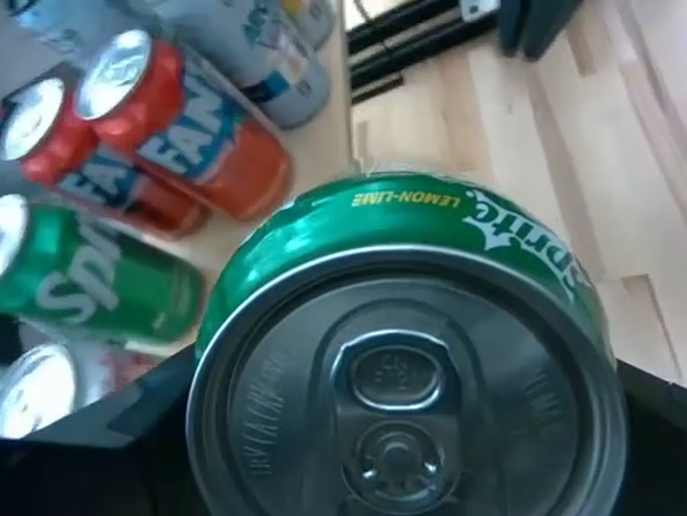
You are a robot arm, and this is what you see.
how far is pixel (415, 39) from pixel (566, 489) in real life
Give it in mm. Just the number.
505
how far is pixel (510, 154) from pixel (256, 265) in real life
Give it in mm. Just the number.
388
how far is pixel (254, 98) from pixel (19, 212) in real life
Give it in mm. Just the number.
152
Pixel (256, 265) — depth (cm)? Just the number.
6.9
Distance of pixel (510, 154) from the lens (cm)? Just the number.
41.0
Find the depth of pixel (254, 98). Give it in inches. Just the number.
12.1
